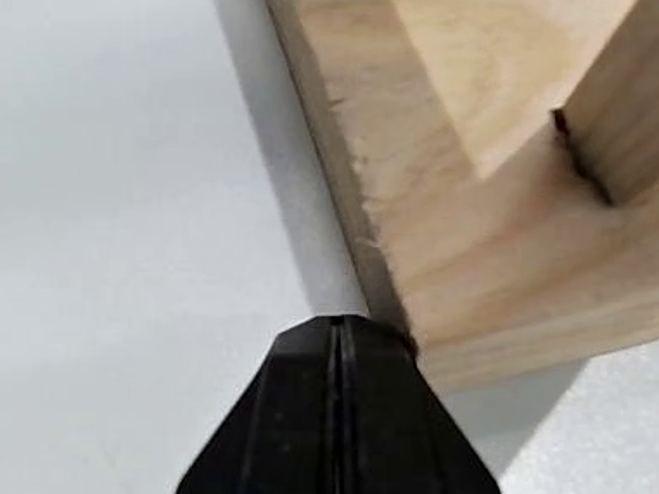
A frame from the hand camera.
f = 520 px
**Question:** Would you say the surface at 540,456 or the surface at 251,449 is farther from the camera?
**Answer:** surface at 540,456

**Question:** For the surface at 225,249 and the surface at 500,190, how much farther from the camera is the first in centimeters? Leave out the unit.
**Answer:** 2.9

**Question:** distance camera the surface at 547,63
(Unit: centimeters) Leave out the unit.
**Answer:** 10.4

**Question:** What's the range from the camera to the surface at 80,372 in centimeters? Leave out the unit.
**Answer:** 10.3

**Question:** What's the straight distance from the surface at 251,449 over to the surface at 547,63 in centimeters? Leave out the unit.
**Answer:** 8.9

